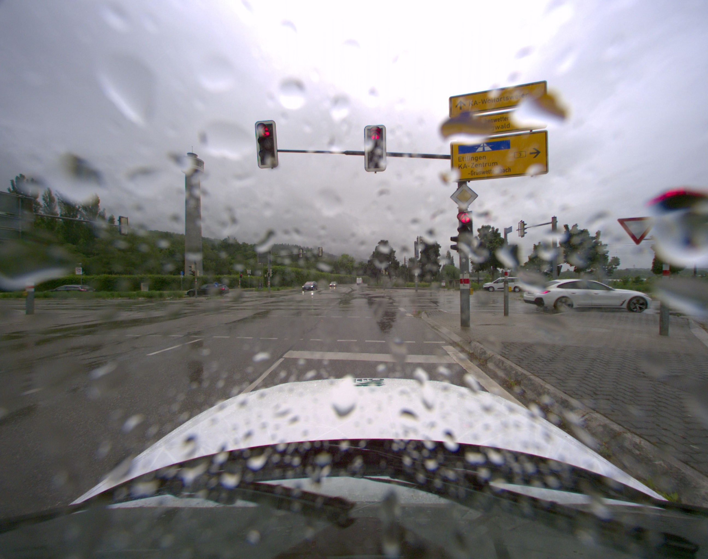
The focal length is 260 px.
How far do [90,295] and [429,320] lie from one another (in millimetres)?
35321

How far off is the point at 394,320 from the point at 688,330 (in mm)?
8387

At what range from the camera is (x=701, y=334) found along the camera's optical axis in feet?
22.8

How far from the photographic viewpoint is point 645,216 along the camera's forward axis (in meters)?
7.08

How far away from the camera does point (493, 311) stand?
11.7 m

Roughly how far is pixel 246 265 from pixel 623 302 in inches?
3199

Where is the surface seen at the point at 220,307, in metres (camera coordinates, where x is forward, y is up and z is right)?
(26.54, -2.93, -13.86)

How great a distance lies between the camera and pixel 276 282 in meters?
49.5

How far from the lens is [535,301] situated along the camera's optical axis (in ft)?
39.4

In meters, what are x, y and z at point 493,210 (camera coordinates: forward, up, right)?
(7.95, 2.01, 4.05)

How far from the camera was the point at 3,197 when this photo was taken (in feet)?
42.8

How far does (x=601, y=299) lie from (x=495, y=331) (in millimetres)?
8156

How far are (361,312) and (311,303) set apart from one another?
6.17 m

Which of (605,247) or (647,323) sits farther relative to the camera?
(605,247)

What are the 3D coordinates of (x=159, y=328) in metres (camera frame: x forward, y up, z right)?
(8.78, -1.65, -6.60)

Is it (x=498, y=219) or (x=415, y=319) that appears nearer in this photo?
(x=498, y=219)

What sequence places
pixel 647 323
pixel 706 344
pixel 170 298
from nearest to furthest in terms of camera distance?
pixel 706 344
pixel 647 323
pixel 170 298

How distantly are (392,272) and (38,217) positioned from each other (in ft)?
153

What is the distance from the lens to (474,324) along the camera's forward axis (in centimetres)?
819

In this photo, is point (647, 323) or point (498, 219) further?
point (647, 323)

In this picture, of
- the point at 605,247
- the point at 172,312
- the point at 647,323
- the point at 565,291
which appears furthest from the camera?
the point at 605,247

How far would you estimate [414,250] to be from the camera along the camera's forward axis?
32.3 m

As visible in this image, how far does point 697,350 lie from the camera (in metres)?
5.46
